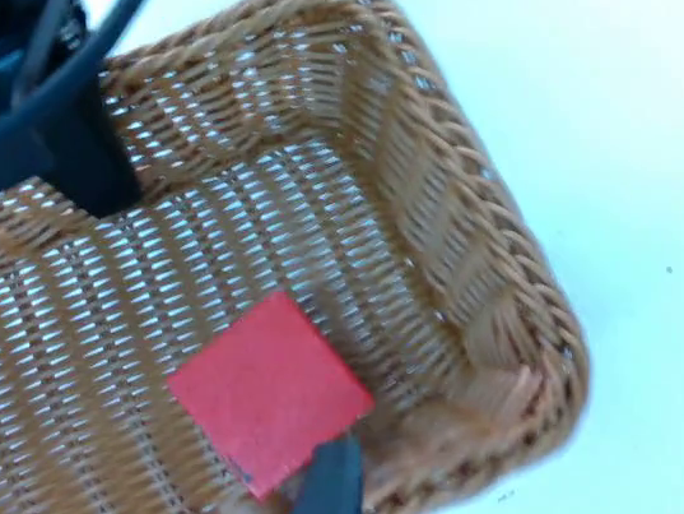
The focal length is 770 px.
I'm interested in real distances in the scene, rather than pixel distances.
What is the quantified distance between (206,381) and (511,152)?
328mm

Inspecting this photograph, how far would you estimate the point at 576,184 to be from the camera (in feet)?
1.700

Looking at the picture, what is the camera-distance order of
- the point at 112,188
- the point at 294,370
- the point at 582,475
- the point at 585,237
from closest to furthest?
1. the point at 294,370
2. the point at 112,188
3. the point at 582,475
4. the point at 585,237

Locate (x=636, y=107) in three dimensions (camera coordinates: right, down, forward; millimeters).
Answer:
(199, -101, 538)

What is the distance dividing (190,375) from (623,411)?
0.303 m

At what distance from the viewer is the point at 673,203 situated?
0.514 metres

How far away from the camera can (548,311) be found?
26.7cm

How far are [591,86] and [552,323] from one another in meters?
0.327

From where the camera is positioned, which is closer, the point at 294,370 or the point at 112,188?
the point at 294,370

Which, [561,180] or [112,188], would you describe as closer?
[112,188]

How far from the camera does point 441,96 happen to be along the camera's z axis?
29.6cm

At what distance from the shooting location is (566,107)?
0.538 meters

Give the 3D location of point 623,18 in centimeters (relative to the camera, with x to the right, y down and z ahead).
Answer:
(19.8, -16.8, 56.2)

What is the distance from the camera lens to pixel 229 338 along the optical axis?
26.6 centimetres

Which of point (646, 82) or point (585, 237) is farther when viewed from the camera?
point (646, 82)

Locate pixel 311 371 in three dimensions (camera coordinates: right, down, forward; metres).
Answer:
(-0.010, 0.039, 0.260)

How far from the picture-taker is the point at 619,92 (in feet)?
1.777

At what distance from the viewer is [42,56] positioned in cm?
25.8

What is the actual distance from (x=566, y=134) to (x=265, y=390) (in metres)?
0.348

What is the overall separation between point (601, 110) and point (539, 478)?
0.823ft

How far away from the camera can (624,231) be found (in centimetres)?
50.7

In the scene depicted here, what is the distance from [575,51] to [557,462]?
0.282 m

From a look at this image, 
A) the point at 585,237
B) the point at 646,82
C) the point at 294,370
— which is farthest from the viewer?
the point at 646,82
